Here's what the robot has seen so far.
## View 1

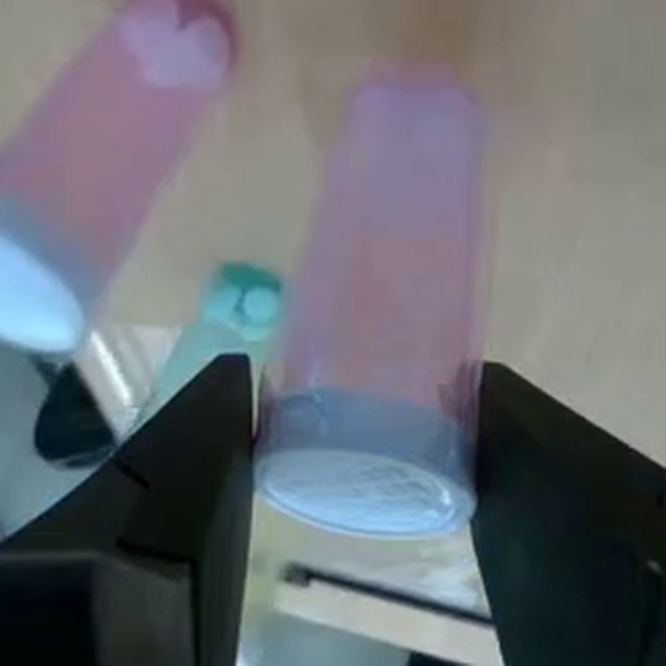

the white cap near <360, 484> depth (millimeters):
91
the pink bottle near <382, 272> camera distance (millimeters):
103
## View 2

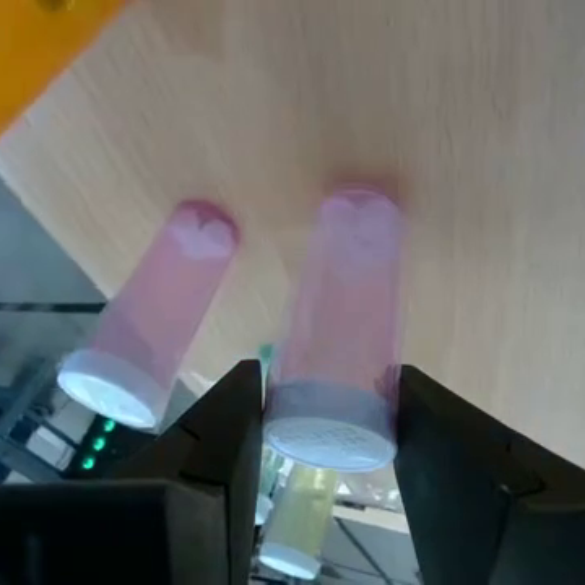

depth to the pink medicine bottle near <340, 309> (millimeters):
103
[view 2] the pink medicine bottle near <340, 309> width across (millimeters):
21
